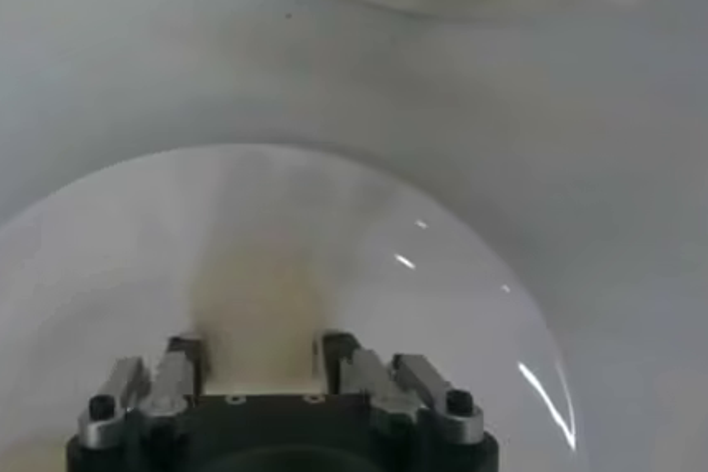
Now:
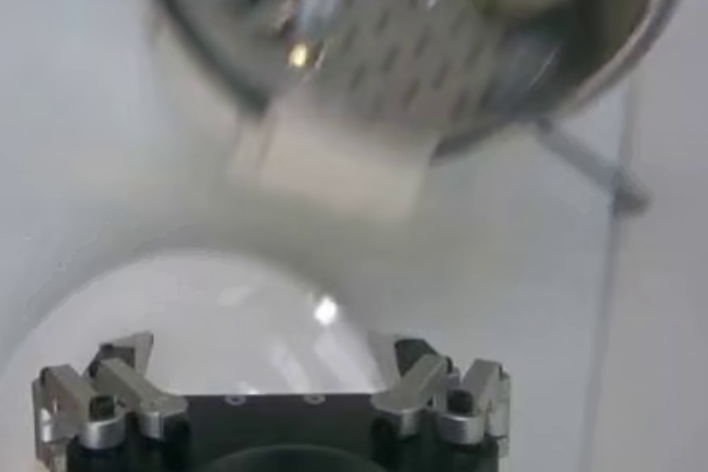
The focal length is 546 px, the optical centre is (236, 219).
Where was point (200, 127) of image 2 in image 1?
out of view
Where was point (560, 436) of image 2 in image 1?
out of view
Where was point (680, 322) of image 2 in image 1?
out of view
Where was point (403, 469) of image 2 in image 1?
on the gripper
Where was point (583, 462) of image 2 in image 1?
out of view
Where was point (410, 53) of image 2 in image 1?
out of view
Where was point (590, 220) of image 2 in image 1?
out of view
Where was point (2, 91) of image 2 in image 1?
out of view
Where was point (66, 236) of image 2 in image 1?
out of view
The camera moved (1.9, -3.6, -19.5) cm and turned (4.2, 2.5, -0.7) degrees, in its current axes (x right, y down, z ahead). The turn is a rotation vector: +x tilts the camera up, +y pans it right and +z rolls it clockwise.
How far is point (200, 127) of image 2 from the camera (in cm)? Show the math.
Same point in image 1: out of view, so can't triangulate
Depth by eye: about 44.5 cm
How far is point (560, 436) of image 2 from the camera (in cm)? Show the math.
Same point in image 1: out of view, so can't triangulate
Depth by eye: about 48.5 cm
